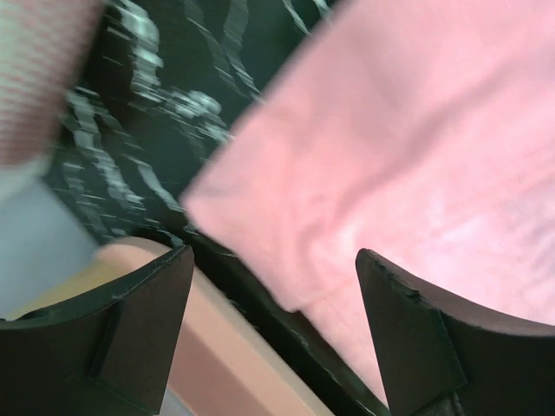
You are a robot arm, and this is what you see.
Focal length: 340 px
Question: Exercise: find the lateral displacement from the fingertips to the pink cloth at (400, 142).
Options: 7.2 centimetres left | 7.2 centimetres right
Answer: 7.2 centimetres right

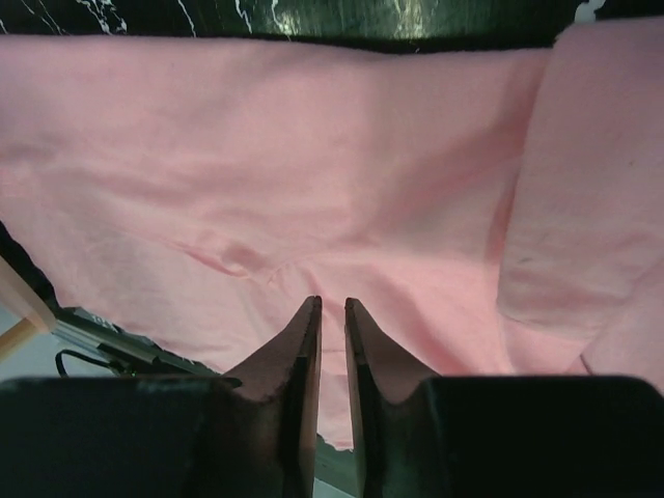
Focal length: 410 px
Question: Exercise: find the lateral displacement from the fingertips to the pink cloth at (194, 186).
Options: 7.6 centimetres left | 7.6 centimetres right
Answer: 7.6 centimetres left

